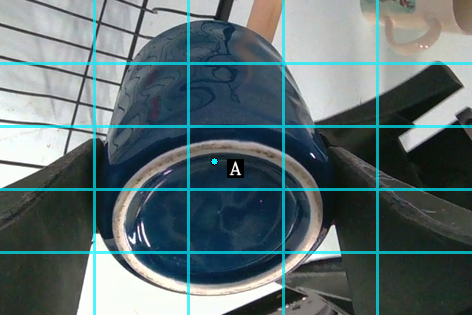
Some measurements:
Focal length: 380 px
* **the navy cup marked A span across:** 7.1 cm.
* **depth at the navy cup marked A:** 11.3 cm.
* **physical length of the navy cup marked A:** 10.9 cm.
